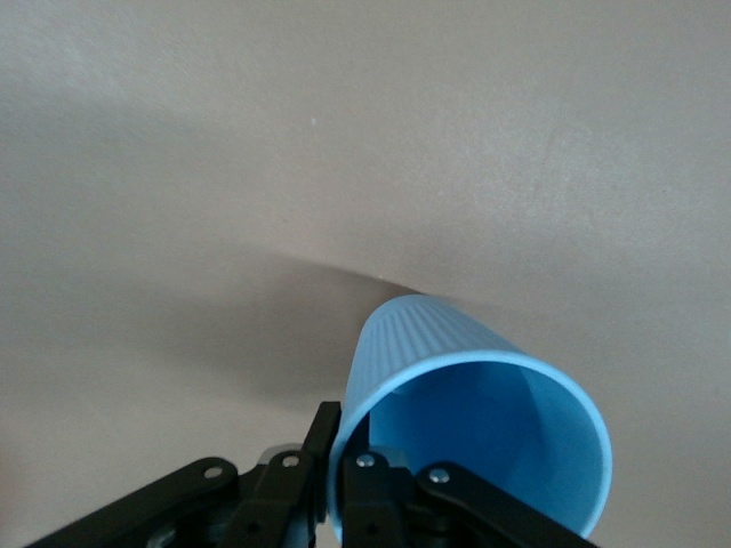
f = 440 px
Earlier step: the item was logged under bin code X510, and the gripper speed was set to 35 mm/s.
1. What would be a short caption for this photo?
Robot gripper holding a ribbed blue cup
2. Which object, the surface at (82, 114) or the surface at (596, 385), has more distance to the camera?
Of the pair the surface at (82, 114) and the surface at (596, 385), the one farther out is the surface at (596, 385).
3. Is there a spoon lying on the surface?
No, there's no spoon.
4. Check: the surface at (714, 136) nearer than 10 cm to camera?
No.
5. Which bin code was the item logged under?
The item was logged under bin code X510.
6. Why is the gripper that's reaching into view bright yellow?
The gripper isn't yellow; it's black with silver-coloured screws.
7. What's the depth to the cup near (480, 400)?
The distance from the camera to the cup near (480, 400) is 20.4 cm.
